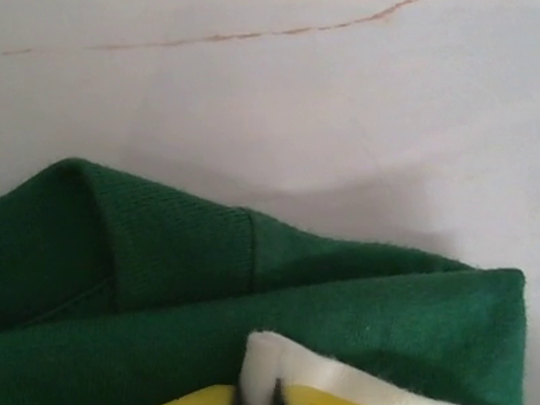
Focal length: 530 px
how far away is the spot at pixel column 408, row 187 from the camera in this shot
[millimeters]
Somewhere near 125 mm.

how far away is the spot at pixel column 497, row 170 from the camera in this shot
[millimeters]
Somewhere near 135 mm.

how far away is the green shirt at column 90, row 338 from the camera in this shot
[millimeters]
Somewhere near 80 mm.

